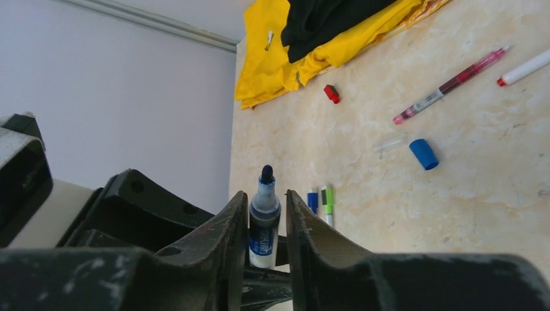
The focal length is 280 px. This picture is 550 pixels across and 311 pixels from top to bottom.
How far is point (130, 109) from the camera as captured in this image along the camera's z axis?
2.334 feet

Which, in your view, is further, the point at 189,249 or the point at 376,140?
the point at 376,140

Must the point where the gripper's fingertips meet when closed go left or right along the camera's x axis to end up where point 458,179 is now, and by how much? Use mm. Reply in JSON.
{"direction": "right", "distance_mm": 177}

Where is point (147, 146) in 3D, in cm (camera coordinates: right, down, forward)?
(-33.0, -2.9, 72.3)

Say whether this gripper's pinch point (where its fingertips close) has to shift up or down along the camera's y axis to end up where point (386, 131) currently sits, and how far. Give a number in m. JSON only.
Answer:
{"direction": "up", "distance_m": 0.051}

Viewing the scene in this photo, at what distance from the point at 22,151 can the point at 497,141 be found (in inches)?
12.60

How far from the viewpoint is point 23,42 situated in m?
0.62

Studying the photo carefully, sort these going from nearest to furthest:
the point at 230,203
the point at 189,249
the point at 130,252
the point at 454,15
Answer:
the point at 130,252 < the point at 189,249 < the point at 230,203 < the point at 454,15

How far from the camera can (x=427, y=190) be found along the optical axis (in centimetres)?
28.8

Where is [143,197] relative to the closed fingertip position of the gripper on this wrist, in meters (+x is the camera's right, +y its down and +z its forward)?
(-0.070, 0.002, 0.008)

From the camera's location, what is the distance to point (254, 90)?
0.60 meters

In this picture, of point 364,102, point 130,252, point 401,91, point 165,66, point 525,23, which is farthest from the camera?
point 165,66

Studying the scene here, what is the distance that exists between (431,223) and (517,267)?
0.28 m

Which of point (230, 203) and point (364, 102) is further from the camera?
point (364, 102)

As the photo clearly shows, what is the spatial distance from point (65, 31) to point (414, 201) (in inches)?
32.26

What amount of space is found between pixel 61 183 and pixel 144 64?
0.68 m

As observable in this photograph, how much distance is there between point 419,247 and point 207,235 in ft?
0.90

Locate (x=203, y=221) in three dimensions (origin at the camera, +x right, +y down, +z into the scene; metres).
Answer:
(-0.043, 0.039, 0.169)

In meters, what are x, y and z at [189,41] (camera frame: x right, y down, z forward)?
(-0.247, -0.334, 0.806)

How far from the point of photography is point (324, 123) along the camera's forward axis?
442 millimetres

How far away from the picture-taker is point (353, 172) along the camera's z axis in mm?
379

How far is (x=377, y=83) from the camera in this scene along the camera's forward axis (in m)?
0.36

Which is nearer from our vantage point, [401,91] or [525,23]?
[525,23]

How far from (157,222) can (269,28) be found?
1.776 feet

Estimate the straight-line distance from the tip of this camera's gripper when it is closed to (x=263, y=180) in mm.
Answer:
38

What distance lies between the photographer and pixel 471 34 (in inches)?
10.44

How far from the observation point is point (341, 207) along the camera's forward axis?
392 mm
